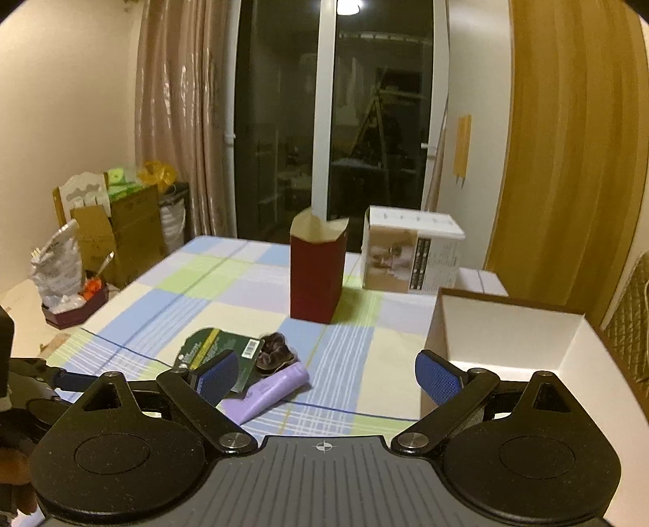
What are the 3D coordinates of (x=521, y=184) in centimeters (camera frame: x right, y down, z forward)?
(46.5, -22.5, 57.9)

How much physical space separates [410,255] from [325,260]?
0.630ft

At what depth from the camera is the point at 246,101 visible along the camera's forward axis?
1.629 meters

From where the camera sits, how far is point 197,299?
534 mm

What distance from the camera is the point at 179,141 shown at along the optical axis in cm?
150.3

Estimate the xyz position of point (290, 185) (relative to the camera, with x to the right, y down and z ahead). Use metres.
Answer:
(-0.210, -0.595, 1.844)

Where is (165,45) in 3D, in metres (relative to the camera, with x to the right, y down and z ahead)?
(-0.934, -1.391, 1.199)

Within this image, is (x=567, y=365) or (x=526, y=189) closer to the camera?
(x=567, y=365)

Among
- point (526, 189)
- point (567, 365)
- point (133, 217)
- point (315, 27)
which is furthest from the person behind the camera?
point (315, 27)

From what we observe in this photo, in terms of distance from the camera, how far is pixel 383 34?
1.274 m

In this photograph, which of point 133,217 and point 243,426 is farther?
point 133,217

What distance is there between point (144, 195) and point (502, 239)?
140.1cm

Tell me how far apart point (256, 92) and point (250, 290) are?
1.587m

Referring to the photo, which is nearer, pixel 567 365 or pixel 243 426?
pixel 243 426

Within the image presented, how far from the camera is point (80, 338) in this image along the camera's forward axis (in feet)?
1.309

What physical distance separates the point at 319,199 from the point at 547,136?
135.7 centimetres

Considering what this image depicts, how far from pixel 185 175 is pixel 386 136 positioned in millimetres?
1188

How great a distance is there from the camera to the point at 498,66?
0.536m

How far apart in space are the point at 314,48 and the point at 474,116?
1144mm

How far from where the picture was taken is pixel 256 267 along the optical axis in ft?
2.156

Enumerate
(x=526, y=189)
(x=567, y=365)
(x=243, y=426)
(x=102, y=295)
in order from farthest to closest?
1. (x=102, y=295)
2. (x=526, y=189)
3. (x=567, y=365)
4. (x=243, y=426)

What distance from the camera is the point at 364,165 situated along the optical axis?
5.601 feet

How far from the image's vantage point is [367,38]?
1.305 meters
